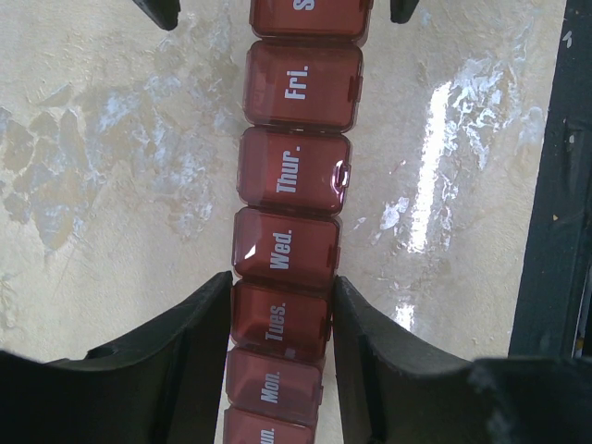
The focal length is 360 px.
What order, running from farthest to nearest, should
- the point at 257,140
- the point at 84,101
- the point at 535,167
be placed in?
1. the point at 84,101
2. the point at 535,167
3. the point at 257,140

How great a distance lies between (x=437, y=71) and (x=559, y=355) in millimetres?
168

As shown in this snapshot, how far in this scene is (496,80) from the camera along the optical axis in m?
0.190

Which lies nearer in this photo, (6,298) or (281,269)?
(281,269)

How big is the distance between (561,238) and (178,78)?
23.1cm

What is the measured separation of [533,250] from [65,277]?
269mm

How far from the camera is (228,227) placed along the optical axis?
0.203 m

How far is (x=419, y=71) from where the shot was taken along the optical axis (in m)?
0.193

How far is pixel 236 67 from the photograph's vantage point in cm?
20.2

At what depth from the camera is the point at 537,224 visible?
19.9 cm

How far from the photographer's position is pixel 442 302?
194 millimetres

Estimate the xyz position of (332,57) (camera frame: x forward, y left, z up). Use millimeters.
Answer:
(116, -10, 54)

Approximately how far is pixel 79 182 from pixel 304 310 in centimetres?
16.4

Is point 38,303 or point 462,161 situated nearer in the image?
point 462,161

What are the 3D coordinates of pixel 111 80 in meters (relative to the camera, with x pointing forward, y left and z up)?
(0.208, 0.111, 0.084)

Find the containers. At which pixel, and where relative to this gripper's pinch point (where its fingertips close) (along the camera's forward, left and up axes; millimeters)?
[291,185], offset (-22, -5, 38)

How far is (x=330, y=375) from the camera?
0.198 metres

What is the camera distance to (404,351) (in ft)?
0.243
